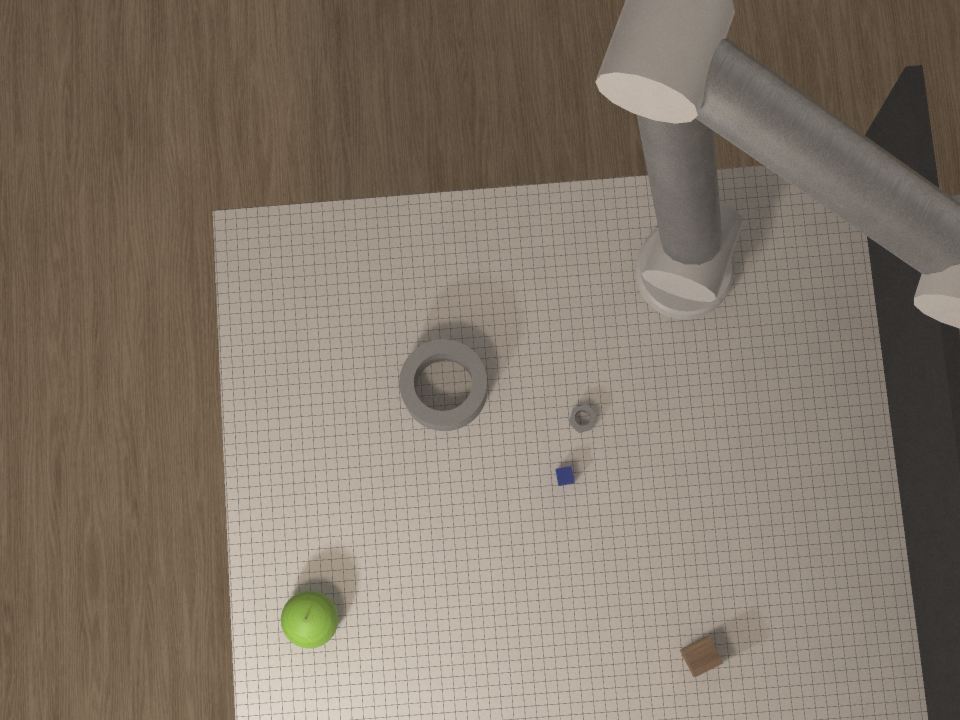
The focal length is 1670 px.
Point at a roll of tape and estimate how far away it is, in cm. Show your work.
Pixel: (430, 357)
Endpoints: (443, 339), (443, 430)
Size in the image = 430 - 339 = 91 px
Actual size ≈ 11.9 cm
Depth = focal length · actual size / size in the image = 1670 · 11.9 / 91 = 218.4 cm
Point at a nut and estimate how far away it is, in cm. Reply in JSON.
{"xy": [586, 410], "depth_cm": 217.8}
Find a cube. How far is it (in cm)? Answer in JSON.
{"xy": [701, 656], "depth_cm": 209.0}
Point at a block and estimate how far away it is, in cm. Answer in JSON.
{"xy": [564, 476], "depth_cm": 215.8}
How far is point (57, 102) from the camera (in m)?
3.215
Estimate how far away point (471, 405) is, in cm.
215.3
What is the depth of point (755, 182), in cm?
225.1
